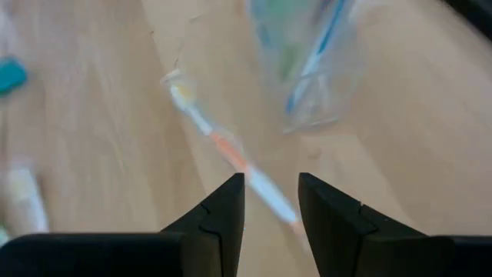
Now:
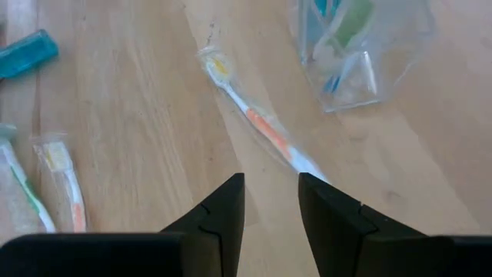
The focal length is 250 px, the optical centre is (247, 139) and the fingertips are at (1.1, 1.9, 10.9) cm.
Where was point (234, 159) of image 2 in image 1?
[198, 179]
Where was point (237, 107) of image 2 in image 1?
[201, 130]
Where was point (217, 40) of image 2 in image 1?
[183, 63]
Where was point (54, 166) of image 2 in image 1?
[18, 195]
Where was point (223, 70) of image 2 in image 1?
[187, 93]
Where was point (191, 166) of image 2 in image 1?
[156, 188]
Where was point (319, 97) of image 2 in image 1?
[278, 118]
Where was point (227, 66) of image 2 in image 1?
[191, 89]
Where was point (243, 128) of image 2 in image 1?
[206, 150]
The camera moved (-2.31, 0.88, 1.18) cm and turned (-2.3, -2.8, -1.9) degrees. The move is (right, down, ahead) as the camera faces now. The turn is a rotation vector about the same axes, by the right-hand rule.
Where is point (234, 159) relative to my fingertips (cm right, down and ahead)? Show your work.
Match in image 1: (198, 179)
Lens distortion: small
Without the rotation = (198, 179) rotated by (2.3, 2.8, 1.9) degrees = (210, 167)
Disparity in x = 210 - 234 = -24 px
Pixels from centre = 210 - 247 = -37 px
Depth = (focal length * move right - pixels from centre * move ahead) / disparity = (250 * (-2.31) - (-37) * 1.18) / (-24) = (-577.5 - (-43.66)) / (-24) = -533.84 / (-24) = 22.2 cm
Right of the camera = (x - centre x) * depth / focal length = (234 - 247) * 22.2 / 250 = -1.2 cm
Down from the camera = (y - centre y) * depth / focal length = (159 - 139) * 22.2 / 250 = 1.8 cm
From the fingertips = (right, down, depth) - fingertips = (-1.2, 1.8, 22.2) - (1.1, 1.9, 10.9) = (-2.3, -0.1, 11.3) cm
If I closed now, would that point be between the fingertips? no
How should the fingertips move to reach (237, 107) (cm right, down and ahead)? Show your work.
Match in image 1: (201, 130)
Lens distortion: small
Without the rotation = (201, 130) rotated by (2.3, 2.8, 1.9) degrees = (214, 119)
Disparity in x = 214 - 237 = -23 px
Pixels from centre = 214 - 247 = -33 px
Depth = (focal length * move right - pixels from centre * move ahead) / disparity = (250 * (-2.31) - (-33) * 1.18) / (-23) = (-577.5 - (-38.94)) / (-23) = -538.56 / (-23) = 23.4 cm
Right of the camera = (x - centre x) * depth / focal length = (237 - 247) * 23.4 / 250 = -0.9 cm
Down from the camera = (y - centre y) * depth / focal length = (107 - 139) * 23.4 / 250 = -3.0 cm
From the fingertips = (right, down, depth) - fingertips = (-0.9, -3.0, 23.4) - (1.1, 1.9, 10.9) = (-2.0, -4.9, 12.5) cm
If I closed now, would that point be between the fingertips? no
